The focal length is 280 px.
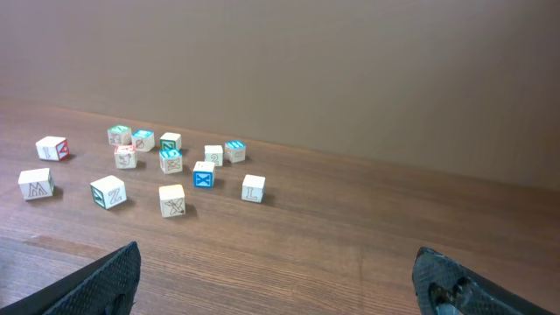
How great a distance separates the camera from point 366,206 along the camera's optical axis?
1.496 ft

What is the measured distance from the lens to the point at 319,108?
0.596 meters

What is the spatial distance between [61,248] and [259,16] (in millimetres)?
479

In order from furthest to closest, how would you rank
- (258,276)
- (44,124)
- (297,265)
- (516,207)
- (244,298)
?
(44,124) → (516,207) → (297,265) → (258,276) → (244,298)

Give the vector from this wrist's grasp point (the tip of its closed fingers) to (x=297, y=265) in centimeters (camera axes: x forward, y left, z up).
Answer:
(23.5, -2.3, -9.2)

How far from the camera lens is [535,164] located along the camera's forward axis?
1.883 feet

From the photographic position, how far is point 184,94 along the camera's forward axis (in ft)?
2.060

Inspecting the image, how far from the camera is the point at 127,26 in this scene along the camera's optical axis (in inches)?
22.98

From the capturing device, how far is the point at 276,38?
0.551 meters

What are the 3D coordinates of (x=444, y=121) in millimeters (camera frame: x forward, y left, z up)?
(568, -337, 71)

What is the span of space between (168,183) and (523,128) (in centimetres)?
66.8

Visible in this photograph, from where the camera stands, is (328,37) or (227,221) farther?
(328,37)

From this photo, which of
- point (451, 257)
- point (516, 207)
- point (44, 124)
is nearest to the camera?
point (451, 257)

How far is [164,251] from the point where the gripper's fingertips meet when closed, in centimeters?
27.2

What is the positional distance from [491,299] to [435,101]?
576 millimetres

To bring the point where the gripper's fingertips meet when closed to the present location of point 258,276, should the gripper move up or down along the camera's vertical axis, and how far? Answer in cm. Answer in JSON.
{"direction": "down", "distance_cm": 9.7}

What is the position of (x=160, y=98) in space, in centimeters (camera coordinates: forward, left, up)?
(64.1, 26.4, 13.1)

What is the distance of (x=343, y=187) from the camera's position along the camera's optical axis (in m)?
0.501

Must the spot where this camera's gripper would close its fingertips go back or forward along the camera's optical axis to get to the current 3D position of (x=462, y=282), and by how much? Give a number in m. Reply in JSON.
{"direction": "back", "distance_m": 0.024}

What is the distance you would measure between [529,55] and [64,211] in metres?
0.775

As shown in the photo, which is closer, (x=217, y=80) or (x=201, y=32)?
(x=201, y=32)

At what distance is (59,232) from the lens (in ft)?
1.080

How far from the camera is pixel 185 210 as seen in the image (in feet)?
1.288

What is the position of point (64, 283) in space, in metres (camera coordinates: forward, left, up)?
(0.066, 0.050, -0.030)

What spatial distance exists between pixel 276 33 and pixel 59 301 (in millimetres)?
557

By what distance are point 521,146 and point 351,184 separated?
0.367 m

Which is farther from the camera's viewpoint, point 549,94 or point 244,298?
point 549,94
